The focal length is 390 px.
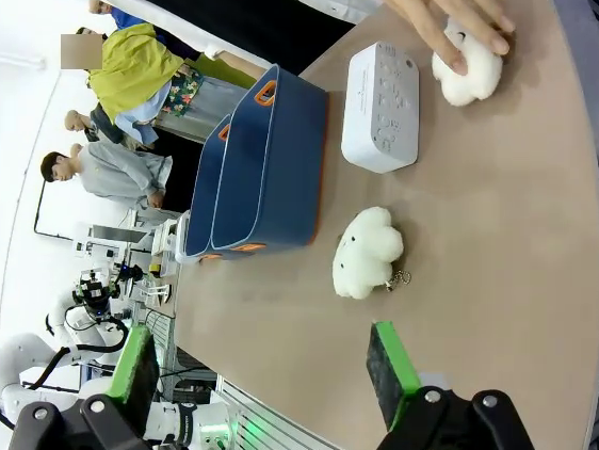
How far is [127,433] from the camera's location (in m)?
0.078

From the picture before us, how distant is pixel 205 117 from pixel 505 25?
2.046m

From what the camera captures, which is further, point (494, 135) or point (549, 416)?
point (494, 135)

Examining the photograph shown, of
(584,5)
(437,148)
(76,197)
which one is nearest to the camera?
(437,148)

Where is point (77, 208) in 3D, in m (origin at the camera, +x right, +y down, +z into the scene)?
(-3.073, -0.231, 4.739)

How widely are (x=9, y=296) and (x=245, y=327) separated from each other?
5020 mm

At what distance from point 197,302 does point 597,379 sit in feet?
3.098

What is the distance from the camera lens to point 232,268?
0.822 m

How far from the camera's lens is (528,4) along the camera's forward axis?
0.935 feet

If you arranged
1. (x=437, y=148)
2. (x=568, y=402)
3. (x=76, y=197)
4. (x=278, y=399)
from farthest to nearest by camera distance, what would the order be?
(x=76, y=197)
(x=278, y=399)
(x=437, y=148)
(x=568, y=402)

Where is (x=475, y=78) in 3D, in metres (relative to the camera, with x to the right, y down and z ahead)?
(0.158, -0.131, 0.304)

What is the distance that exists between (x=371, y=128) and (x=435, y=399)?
30.5cm

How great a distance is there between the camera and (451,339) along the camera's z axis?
0.312 m

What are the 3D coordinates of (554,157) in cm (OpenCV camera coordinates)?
(20.2, -5.3, 25.5)

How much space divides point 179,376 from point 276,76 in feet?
6.530

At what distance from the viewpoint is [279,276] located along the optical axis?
621 mm

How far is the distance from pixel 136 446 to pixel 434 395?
0.077 m

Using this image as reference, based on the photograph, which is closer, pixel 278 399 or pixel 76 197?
pixel 278 399

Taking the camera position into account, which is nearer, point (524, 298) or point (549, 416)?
point (549, 416)

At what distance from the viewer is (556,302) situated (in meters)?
0.234

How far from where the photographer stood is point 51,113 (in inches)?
180.80

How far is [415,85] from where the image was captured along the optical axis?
0.404 meters

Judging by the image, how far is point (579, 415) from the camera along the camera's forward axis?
0.192m
